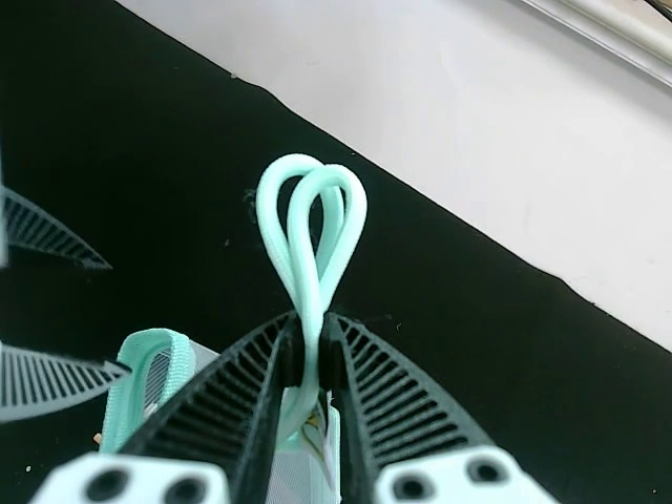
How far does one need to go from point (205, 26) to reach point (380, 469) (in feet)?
1.835

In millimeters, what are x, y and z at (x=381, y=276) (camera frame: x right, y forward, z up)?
(54, 506, -34)

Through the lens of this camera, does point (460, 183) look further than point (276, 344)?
Yes

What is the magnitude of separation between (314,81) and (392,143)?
4.37 inches

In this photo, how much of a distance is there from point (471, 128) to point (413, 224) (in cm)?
12.3

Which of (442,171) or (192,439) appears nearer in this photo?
(192,439)

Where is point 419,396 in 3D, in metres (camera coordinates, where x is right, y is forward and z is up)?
(0.019, 0.100, -0.032)

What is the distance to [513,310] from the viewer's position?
0.517 metres

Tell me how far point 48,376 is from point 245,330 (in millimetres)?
266

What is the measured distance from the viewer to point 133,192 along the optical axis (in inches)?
19.75

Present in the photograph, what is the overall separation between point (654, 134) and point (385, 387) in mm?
536

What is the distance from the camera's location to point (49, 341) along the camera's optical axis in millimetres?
391

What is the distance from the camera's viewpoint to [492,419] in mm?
436

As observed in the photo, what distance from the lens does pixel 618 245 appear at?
53.2cm

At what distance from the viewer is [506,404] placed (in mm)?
448

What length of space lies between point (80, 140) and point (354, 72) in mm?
310

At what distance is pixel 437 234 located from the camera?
55.5cm

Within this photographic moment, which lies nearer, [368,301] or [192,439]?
[192,439]

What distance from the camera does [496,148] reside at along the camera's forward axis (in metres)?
0.519

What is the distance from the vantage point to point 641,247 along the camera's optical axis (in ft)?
1.740

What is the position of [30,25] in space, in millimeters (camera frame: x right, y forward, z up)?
(-367, 583, 269)
